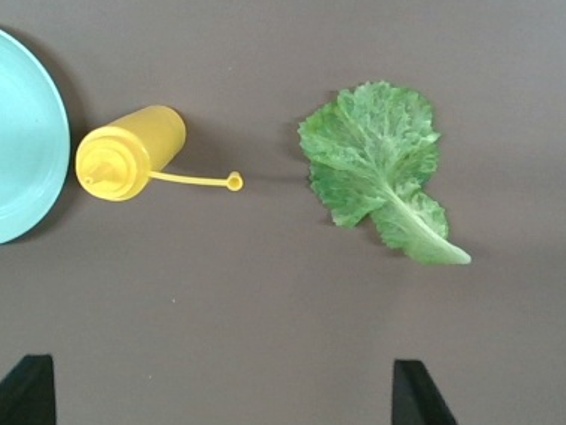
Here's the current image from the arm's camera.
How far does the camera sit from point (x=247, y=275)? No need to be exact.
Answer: 528 millimeters
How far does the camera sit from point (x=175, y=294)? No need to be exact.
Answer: 536 millimeters
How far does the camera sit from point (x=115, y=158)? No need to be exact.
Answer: 346 millimeters
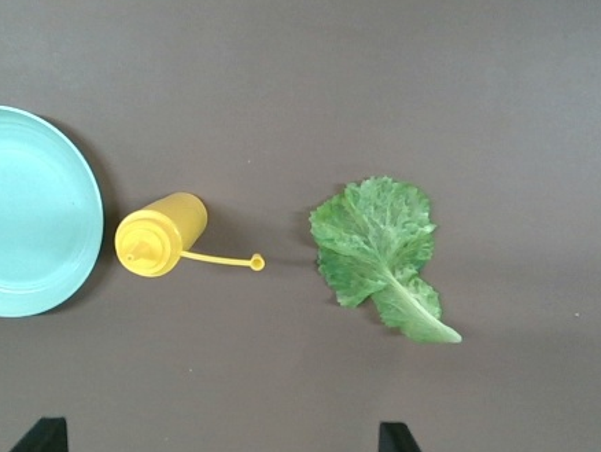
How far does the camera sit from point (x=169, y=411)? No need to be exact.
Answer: 536 millimeters
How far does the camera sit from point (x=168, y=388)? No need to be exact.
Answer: 532 millimeters
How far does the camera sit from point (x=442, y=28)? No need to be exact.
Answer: 479 millimeters
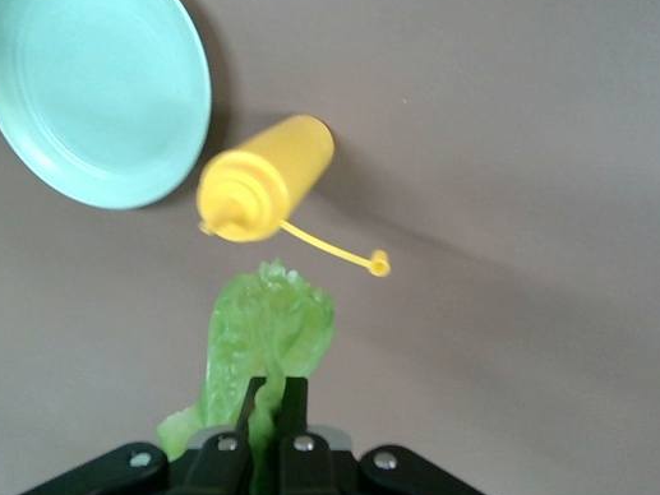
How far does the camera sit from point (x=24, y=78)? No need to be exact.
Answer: 390 millimeters
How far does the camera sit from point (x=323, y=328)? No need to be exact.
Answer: 172 millimeters
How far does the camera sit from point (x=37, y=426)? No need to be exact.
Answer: 573 millimeters
